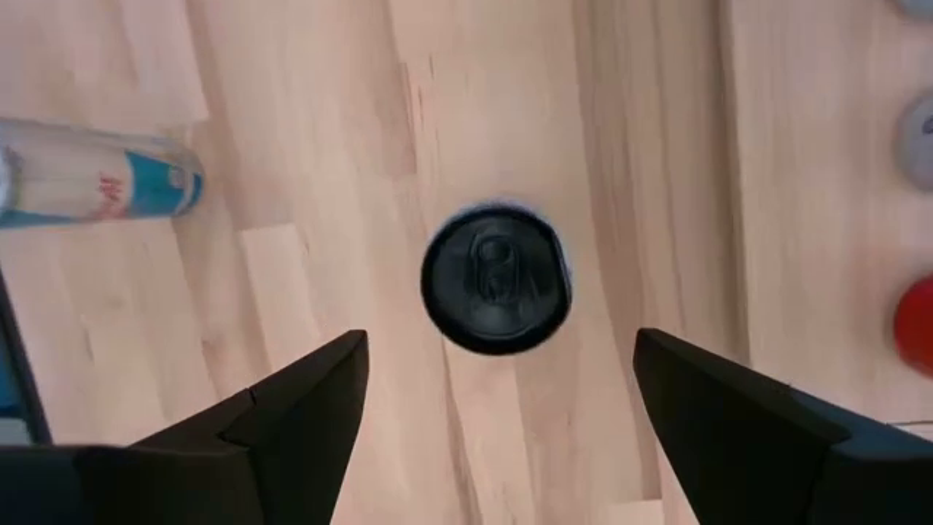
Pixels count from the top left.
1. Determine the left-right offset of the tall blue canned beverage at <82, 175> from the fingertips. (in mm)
Something like 204mm to the left.
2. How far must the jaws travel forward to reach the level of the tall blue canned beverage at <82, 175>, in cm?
About 14.2cm.
